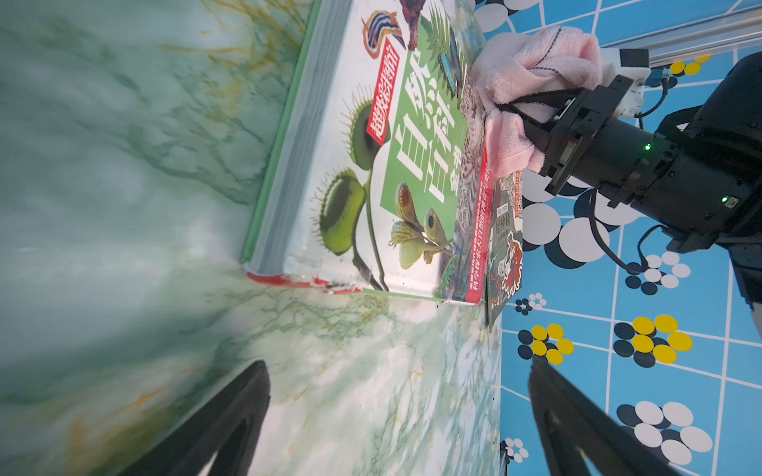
TCP to the pink cloth @ <531, 66>, side/vertical/depth components in m? right: 0.133 m, then up: 0.099 m, then forward: 0.232 m
In the wrist-mounted camera's picture, how far above or below the tool's aim does the book @ <404, 173> appear in m? up: 0.048 m
Measure the sideways offset of the book @ <404, 173> from the jaws. Use m. right: 0.005 m
How far does the hand need to go straight ahead to be even with the book @ <404, 173> in m? 0.070 m
